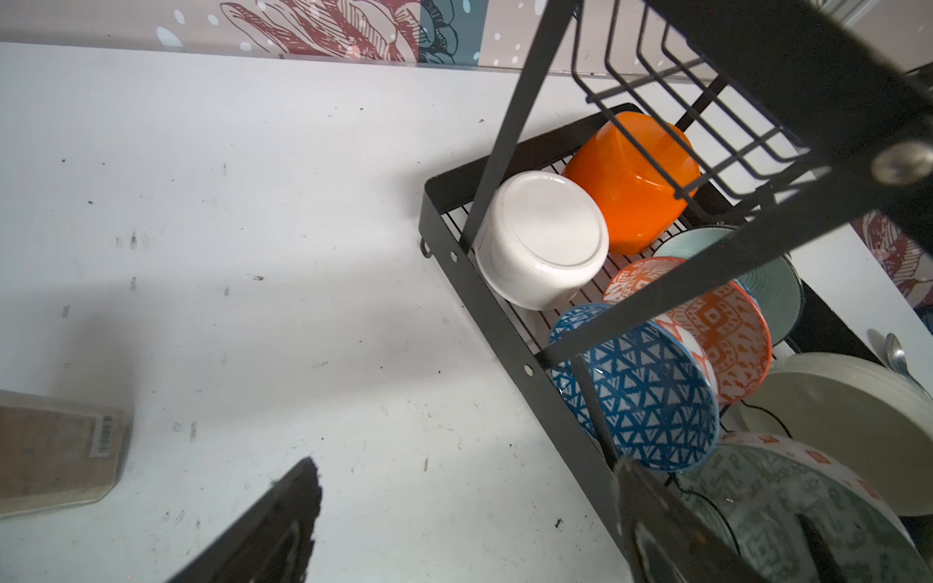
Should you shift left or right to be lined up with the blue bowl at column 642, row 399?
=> Right
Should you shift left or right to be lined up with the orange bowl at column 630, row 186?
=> Right
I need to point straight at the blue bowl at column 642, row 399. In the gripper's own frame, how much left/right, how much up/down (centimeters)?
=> 13 centimeters right; 9 centimeters down
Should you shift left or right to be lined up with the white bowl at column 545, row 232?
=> Right
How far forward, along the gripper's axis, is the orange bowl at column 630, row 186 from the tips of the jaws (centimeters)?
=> 21 centimeters
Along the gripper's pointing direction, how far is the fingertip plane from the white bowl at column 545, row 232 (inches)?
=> 7 inches
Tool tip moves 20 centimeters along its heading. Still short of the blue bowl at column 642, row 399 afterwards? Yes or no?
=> No
